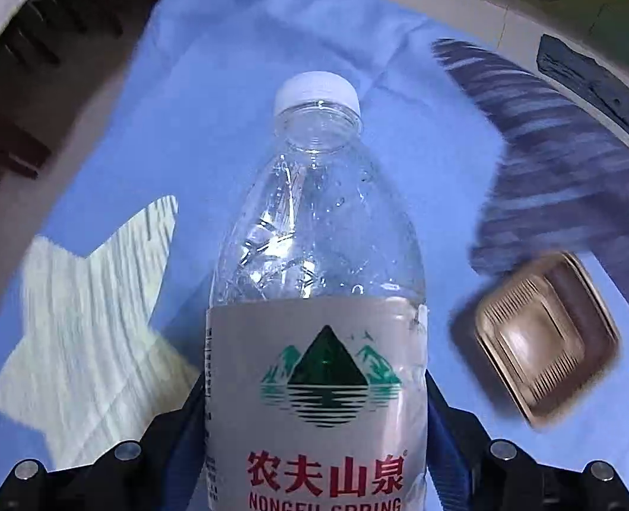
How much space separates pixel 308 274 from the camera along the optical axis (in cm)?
8.7

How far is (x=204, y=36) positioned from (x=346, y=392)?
27.5 centimetres

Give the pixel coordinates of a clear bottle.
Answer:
(315, 349)

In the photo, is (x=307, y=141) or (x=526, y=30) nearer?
(x=307, y=141)

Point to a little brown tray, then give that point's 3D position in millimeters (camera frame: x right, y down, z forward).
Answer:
[543,335], at (115, 37, 154)

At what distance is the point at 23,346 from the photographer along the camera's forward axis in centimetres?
20.7

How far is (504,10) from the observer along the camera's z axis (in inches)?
43.44

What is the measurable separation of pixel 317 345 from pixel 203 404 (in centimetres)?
4.2

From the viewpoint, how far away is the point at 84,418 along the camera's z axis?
0.186 m

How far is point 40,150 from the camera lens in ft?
3.783

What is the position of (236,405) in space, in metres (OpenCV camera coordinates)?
(-0.018, 0.034, 0.078)

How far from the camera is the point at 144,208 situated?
21.5 cm

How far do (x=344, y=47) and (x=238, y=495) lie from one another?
23.7 cm

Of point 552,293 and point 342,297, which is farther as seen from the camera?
point 552,293

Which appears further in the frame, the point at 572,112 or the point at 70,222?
the point at 70,222

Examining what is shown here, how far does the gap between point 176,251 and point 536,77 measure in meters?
0.256

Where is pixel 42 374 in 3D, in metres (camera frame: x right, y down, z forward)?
(-0.196, 0.081, 0.198)

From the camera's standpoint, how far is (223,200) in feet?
0.677

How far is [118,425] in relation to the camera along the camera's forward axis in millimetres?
182
